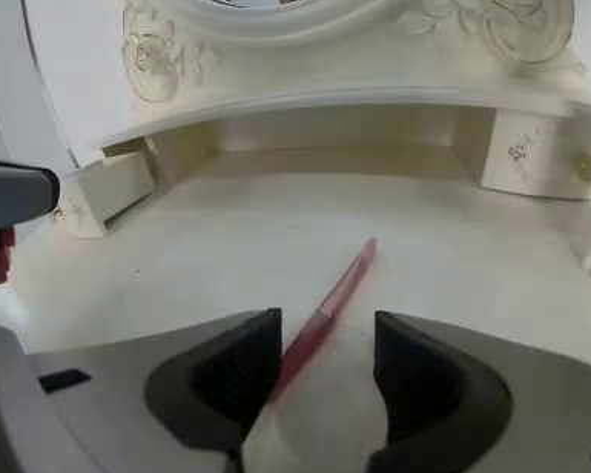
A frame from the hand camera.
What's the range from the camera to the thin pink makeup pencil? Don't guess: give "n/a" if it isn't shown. Its depth is about 12.4 cm.
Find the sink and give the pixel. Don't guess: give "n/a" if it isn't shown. n/a
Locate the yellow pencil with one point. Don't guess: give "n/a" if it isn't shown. n/a
